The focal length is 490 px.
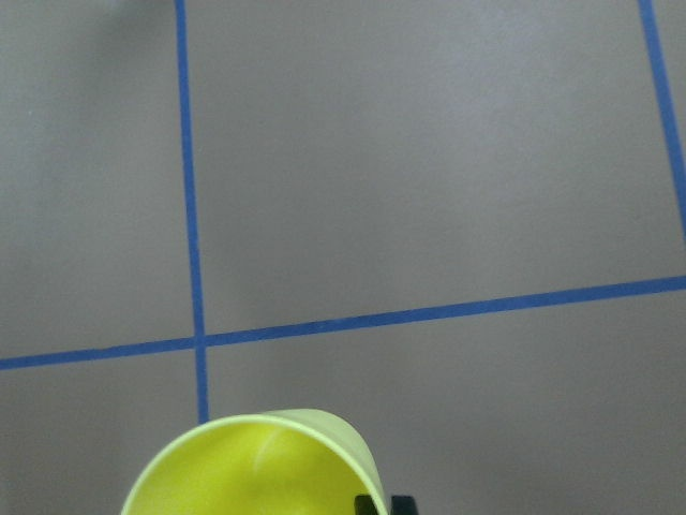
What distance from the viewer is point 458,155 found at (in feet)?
1.34

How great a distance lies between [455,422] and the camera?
381 mm

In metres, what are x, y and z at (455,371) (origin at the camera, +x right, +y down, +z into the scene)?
(0.087, 0.091, 0.386)

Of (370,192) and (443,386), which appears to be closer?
(443,386)

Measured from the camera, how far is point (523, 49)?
1.345ft

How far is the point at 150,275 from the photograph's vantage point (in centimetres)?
44.9

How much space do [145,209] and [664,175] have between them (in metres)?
0.44

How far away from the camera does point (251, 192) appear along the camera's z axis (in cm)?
44.1

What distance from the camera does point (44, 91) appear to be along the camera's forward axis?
50.1 centimetres

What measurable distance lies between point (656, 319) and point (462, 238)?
0.498 feet

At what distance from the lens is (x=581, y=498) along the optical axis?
356 mm

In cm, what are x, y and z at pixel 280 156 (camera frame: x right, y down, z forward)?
(-5.6, -8.9, 44.0)

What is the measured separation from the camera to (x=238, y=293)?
1.411 ft

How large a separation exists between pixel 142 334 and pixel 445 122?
323 millimetres

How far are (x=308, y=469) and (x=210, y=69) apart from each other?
1.284 feet

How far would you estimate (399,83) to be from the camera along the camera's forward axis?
42.8 centimetres

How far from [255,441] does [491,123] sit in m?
0.32

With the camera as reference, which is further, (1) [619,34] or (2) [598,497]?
(1) [619,34]

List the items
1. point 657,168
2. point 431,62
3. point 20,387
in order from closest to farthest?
point 657,168 → point 431,62 → point 20,387

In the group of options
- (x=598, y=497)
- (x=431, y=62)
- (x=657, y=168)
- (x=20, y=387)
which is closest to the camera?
(x=598, y=497)

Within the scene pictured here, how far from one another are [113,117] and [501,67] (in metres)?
0.36

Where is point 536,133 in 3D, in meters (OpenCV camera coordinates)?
(0.156, -0.099, 0.399)

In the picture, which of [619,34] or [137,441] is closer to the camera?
[619,34]
